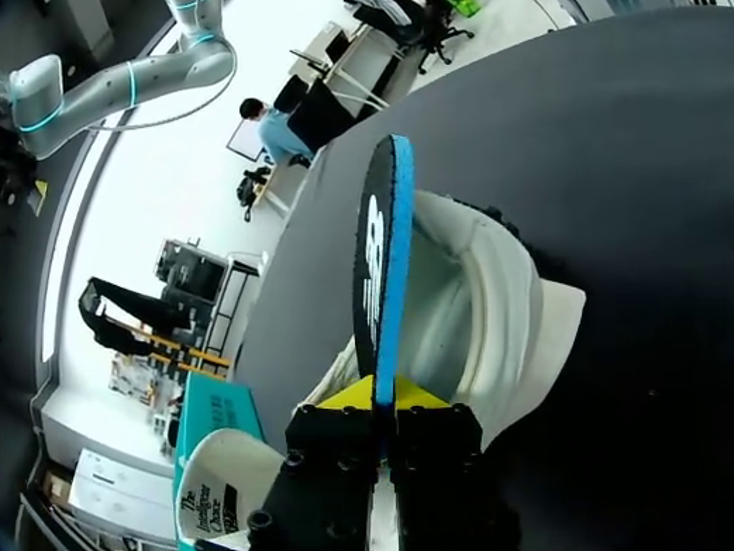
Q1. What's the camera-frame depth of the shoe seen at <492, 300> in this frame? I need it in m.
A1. About 0.10 meters.

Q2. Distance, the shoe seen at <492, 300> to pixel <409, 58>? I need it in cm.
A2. About 393 centimeters.

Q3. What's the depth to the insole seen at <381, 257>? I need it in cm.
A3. About 10 centimeters.

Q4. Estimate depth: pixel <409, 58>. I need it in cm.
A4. About 294 centimeters.

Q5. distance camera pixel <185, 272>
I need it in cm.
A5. About 222 centimeters.

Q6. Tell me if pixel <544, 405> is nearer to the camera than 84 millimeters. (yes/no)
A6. No.

